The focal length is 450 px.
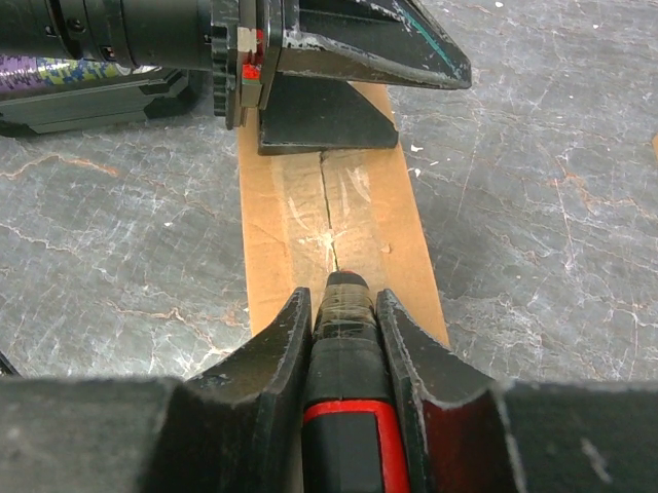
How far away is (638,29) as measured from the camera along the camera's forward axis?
0.421 metres

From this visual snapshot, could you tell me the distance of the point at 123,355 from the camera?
35.1cm

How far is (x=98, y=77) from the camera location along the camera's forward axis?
0.397 metres

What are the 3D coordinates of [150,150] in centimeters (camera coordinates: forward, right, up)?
(43.0, -16.8, 9.1)

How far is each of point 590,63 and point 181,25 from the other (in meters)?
0.397

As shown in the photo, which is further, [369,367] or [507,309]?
[507,309]

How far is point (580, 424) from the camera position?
31mm

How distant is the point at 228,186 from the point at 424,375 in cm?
35.0

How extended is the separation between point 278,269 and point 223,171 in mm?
206

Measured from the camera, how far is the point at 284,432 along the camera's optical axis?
0.077 metres

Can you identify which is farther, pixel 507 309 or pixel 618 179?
pixel 618 179

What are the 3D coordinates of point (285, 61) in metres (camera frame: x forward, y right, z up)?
(0.152, -0.015, 0.063)

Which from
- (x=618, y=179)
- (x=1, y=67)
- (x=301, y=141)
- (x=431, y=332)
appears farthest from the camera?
(x=1, y=67)

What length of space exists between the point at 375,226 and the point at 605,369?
20.7 centimetres

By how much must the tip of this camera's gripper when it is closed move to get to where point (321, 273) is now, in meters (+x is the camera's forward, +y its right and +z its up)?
(0.080, -0.010, 0.003)

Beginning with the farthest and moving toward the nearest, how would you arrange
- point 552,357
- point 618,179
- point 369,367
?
1. point 618,179
2. point 552,357
3. point 369,367

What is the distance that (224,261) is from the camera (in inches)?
14.69

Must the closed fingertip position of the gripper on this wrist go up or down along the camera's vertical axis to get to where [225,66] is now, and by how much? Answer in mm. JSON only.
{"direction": "up", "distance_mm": 88}

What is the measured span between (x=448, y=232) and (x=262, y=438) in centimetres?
31.9

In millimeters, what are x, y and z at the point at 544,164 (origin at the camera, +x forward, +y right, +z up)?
(374, 187, 71)

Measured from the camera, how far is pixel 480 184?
373mm

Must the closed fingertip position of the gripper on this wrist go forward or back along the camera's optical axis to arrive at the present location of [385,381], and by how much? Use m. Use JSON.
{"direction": "back", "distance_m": 0.058}

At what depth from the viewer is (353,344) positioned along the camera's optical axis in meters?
0.104

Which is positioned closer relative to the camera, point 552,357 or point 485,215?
point 552,357

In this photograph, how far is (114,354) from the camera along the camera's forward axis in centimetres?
35.2

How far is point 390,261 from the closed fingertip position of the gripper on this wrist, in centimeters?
8.5

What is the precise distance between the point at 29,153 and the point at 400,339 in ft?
1.565
